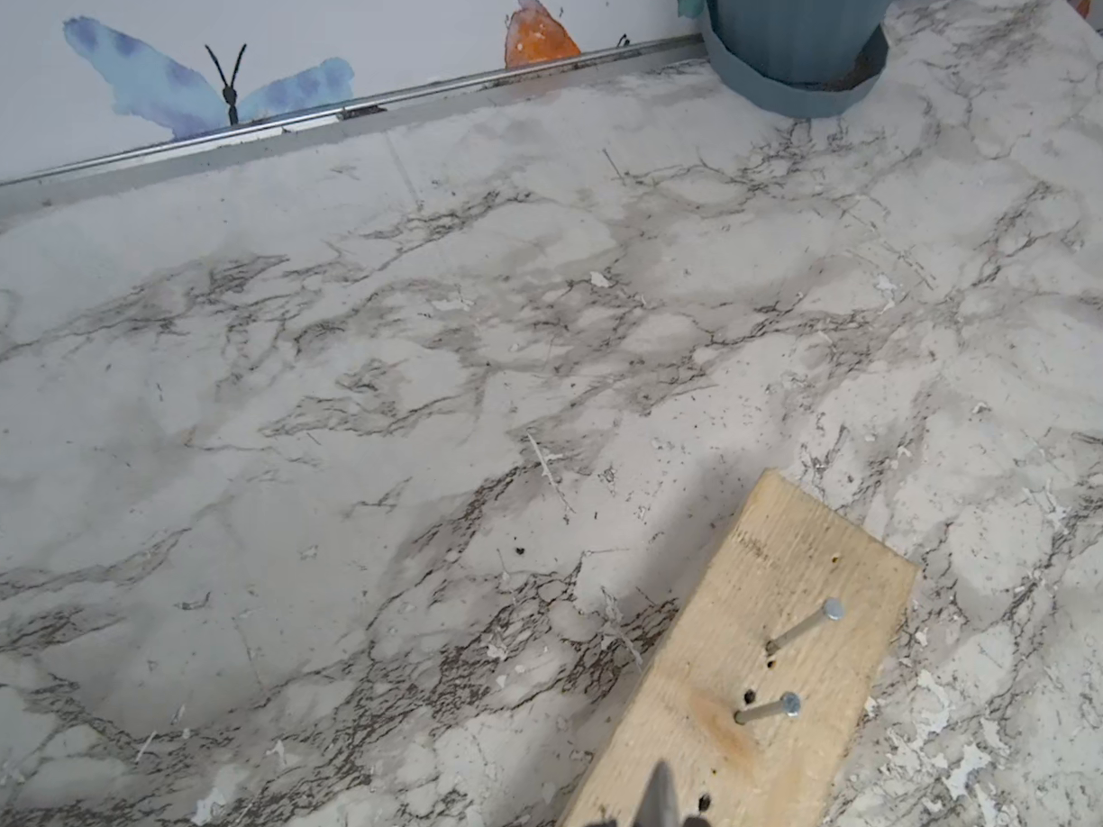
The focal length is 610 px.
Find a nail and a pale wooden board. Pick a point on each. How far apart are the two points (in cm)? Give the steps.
Nail: pixel (826, 613), depth ≈ 22.8 cm
Pale wooden board: pixel (790, 556), depth ≈ 26.3 cm
Offset across the image ≈ 1.8 cm
Depth offset = 26.3 − 22.8 = 3.5 cm
Total distance = √(offset across the image² + depth offset²) = √(1.8² + 3.5²) = 3.9 cm
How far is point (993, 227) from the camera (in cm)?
41.4
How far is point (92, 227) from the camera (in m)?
0.314
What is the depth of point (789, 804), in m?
0.226
